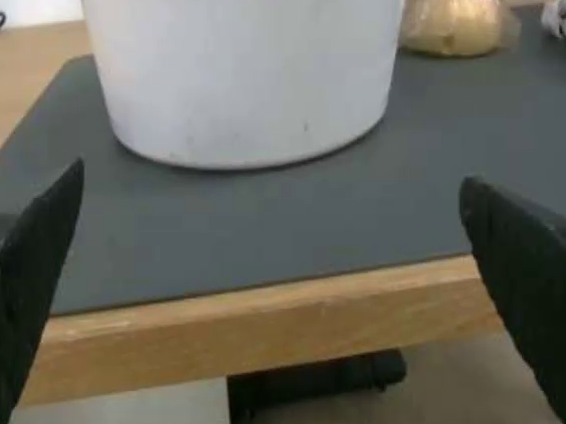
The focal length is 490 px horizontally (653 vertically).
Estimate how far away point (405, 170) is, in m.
0.265
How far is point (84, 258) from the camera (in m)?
0.221
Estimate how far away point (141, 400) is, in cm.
105.5
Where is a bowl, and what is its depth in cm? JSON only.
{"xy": [243, 38], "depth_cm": 23.6}
